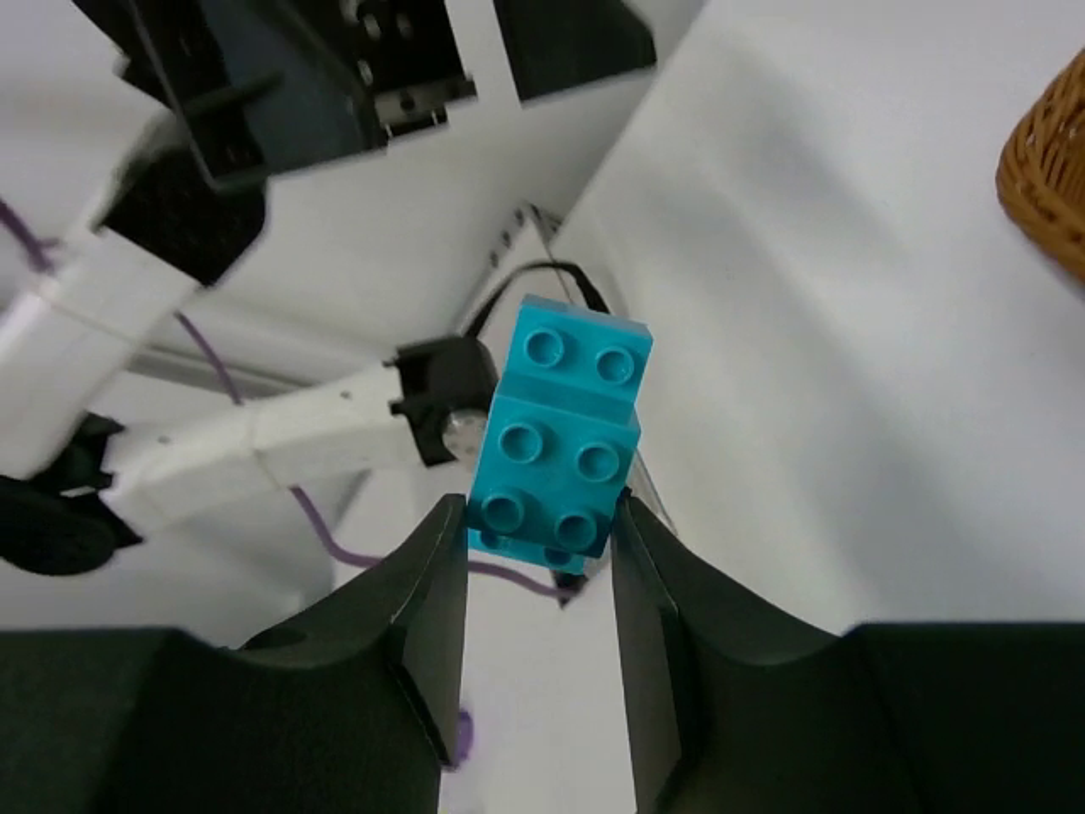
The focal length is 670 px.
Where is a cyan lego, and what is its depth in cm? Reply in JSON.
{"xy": [555, 450], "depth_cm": 13.8}
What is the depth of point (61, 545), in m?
0.408
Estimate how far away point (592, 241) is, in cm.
62.7
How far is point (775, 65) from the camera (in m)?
0.473
